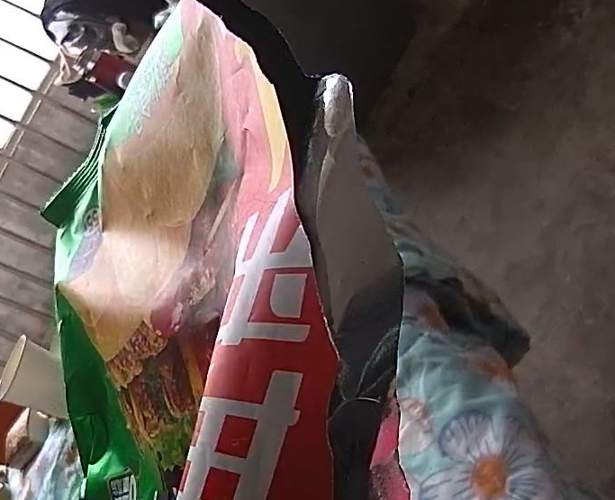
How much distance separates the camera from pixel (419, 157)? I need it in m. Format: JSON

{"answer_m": 1.073}

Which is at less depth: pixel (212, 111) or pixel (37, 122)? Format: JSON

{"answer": "pixel (212, 111)"}

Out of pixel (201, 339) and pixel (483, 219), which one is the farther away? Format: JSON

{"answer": "pixel (483, 219)"}

